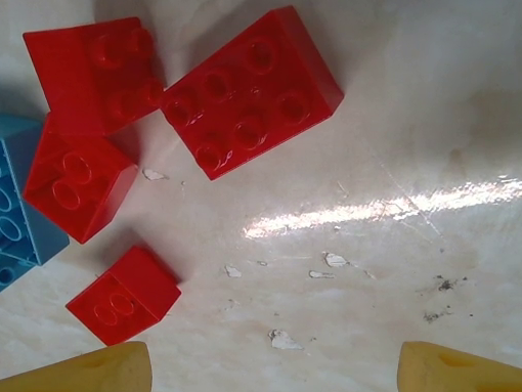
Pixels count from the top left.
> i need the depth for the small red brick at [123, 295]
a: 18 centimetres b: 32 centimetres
a
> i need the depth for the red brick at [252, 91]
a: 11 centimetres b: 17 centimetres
a
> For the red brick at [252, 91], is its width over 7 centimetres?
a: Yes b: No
b
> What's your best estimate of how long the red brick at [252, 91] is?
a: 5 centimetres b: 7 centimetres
a
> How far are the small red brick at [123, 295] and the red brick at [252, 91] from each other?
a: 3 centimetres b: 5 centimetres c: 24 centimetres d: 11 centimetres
d
